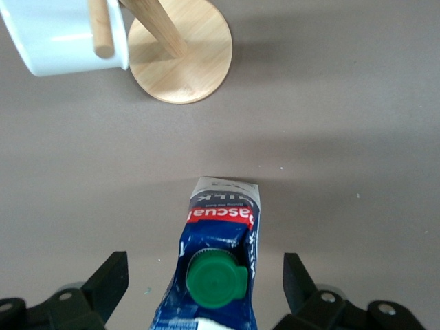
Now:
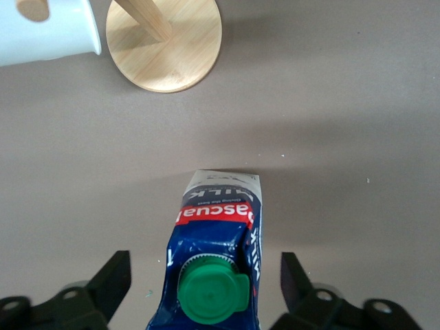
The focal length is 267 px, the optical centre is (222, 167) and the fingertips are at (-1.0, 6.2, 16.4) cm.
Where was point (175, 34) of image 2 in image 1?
[190, 52]
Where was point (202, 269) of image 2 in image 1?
[208, 260]
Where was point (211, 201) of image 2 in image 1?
[217, 204]
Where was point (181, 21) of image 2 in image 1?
[196, 41]
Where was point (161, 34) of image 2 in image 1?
[177, 51]
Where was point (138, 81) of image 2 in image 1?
[153, 92]
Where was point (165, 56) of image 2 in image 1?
[179, 71]
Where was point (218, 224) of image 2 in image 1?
[223, 224]
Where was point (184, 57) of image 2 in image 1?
[197, 73]
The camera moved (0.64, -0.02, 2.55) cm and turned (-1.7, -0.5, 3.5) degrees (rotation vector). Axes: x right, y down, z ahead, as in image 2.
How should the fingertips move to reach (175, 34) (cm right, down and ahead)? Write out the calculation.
Same point in image 1: (190, 52)
Lens distortion: small
With the camera's turn undone = (190, 52) rotated by (1.7, 0.5, -3.5) degrees = (185, 45)
Parallax in y = 45 - 34 = 11 px
Pixels from centre = 45 - 167 = -122 px
Depth = (focal length * move down - pixels from centre * move ahead) / parallax = (267 * (-0.02) - (-122) * 2.55) / 11 = (-5.34 - (-311.1)) / 11 = 305.76 / 11 = 27.8 cm
Right of the camera: about -4.9 cm
Down from the camera: about -14.1 cm
Offset = (right, down, depth) - fingertips = (-4.9, -14.1, 27.8) - (-1.0, 6.2, 16.4) = (-3.9, -20.3, 11.4) cm
Is that point where the fingertips would close? no
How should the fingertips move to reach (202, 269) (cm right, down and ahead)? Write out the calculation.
Same point in image 1: (208, 260)
Lens distortion: small
With the camera's turn undone = (208, 260) rotated by (1.7, 0.5, -3.5) degrees = (216, 252)
Parallax in y = 252 - 269 = -17 px
Pixels from centre = 252 - 167 = 85 px
Depth = (focal length * move down - pixels from centre * move ahead) / parallax = (267 * (-0.02) - 85 * 2.55) / (-17) = (-5.34 - 216.75) / (-17) = -222.09 / (-17) = 13.1 cm
Right of the camera = (x - centre x) * depth / focal length = (202 - 222) * 13.1 / 267 = -1.0 cm
Down from the camera = (y - centre y) * depth / focal length = (269 - 167) * 13.1 / 267 = 5.0 cm
Offset = (right, down, depth) - fingertips = (-1.0, 5.0, 13.1) - (-1.0, 6.2, 16.4) = (0.0, -1.2, -3.3) cm
Is that point where the fingertips would close? maybe
